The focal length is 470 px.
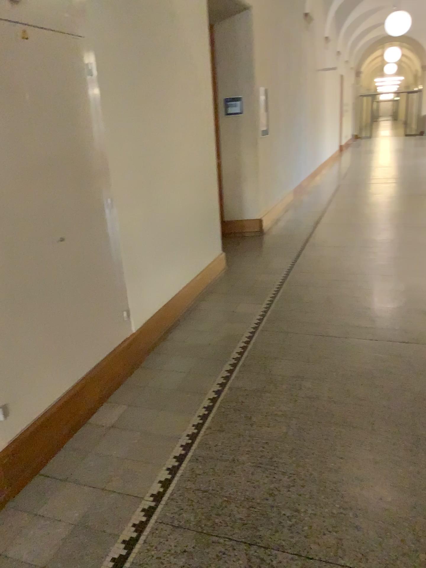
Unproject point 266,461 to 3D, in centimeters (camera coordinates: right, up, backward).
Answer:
(25, -84, -215)

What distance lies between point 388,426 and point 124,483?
1.30 meters

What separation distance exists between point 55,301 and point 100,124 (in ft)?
3.28

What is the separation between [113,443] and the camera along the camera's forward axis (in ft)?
7.62

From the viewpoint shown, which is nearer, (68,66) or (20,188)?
(20,188)

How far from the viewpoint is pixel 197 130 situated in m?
3.92

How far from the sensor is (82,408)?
2502 millimetres

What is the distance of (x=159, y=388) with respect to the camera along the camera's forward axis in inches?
110

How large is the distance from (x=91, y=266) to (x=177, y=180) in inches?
51.1

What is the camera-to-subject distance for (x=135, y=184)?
296cm

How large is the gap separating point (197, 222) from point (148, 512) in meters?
2.54

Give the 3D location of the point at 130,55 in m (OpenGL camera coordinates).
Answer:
(-0.49, 1.33, -2.81)

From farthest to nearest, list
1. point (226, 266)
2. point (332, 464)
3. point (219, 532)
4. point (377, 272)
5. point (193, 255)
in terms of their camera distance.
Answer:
point (226, 266), point (377, 272), point (193, 255), point (332, 464), point (219, 532)

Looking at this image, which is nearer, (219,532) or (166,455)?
(219,532)

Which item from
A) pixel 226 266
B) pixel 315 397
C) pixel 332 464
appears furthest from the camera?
pixel 226 266

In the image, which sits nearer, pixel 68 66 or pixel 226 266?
pixel 68 66

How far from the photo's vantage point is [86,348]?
2555mm

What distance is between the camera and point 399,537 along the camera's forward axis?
1.72 meters

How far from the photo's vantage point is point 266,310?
3797 millimetres

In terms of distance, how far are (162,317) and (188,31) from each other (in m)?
2.20

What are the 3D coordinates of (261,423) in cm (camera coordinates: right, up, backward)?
(26, -75, -242)

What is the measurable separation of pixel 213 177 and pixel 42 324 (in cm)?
252

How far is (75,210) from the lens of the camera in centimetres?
240
